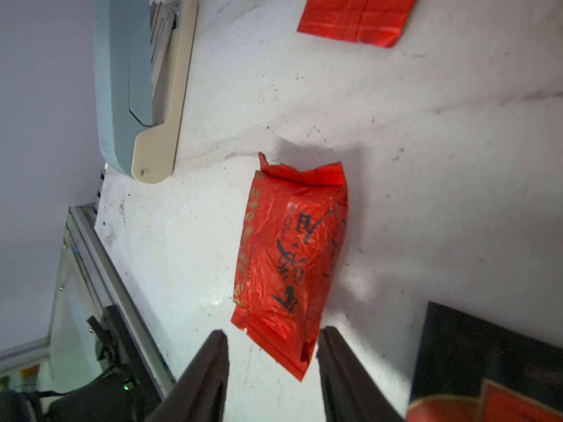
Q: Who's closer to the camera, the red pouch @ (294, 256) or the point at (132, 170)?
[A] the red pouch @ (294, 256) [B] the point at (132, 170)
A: [A]
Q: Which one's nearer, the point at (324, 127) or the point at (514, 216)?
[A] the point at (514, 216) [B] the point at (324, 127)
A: [A]
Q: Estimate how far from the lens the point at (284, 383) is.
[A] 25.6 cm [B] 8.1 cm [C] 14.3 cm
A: [C]
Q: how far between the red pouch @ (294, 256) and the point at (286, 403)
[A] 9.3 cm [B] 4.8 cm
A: [A]
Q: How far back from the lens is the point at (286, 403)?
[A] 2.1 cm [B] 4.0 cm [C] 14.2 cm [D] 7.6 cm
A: [C]
